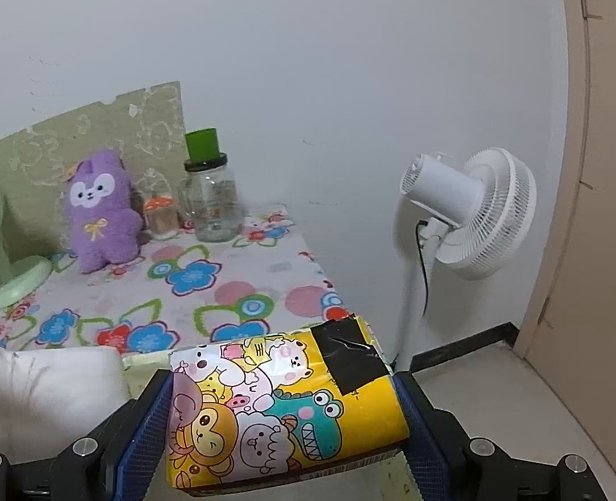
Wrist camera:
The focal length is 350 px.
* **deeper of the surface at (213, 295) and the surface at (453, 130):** the surface at (453, 130)
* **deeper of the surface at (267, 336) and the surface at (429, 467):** the surface at (267, 336)
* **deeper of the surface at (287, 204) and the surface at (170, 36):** the surface at (287, 204)
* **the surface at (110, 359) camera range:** 0.140 metres
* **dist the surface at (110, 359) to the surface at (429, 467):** 0.142 metres
